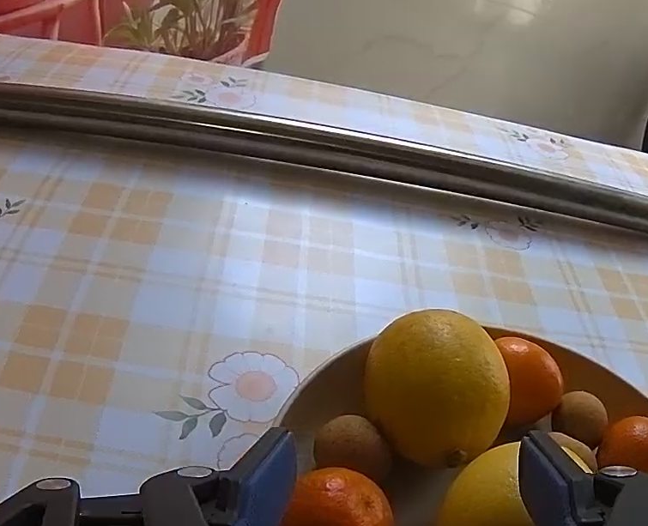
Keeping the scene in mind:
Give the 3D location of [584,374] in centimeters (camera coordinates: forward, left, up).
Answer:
(27.6, -11.9, -5.1)

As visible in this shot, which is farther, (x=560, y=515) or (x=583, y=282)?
(x=583, y=282)

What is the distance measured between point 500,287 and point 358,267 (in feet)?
0.275

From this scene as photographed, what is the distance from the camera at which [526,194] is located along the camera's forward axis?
416 millimetres

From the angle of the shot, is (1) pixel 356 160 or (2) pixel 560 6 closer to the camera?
(1) pixel 356 160

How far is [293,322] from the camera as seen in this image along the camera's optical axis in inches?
11.94

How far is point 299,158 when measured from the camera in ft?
1.310

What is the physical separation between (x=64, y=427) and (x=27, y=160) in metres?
0.196

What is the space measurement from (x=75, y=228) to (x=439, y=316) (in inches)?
7.77

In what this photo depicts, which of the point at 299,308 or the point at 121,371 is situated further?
the point at 299,308

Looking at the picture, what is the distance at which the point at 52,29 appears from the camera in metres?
0.762

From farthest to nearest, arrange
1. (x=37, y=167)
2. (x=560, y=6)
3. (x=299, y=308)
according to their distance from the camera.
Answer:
1. (x=560, y=6)
2. (x=37, y=167)
3. (x=299, y=308)

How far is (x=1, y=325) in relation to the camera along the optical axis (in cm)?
26.2

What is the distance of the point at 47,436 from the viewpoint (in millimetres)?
226

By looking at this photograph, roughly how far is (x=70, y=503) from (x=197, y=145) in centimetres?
32.7

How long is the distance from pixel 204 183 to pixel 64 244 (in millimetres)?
97

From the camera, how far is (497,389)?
223 mm

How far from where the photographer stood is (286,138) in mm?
395

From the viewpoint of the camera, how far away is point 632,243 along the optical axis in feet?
1.398

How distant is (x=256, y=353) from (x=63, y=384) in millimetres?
86

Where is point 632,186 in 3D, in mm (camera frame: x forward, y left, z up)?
(504, -262, 68)

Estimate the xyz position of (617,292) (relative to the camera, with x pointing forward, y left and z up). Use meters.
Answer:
(0.377, -0.185, -0.018)

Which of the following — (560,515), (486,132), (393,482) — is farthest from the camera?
(486,132)
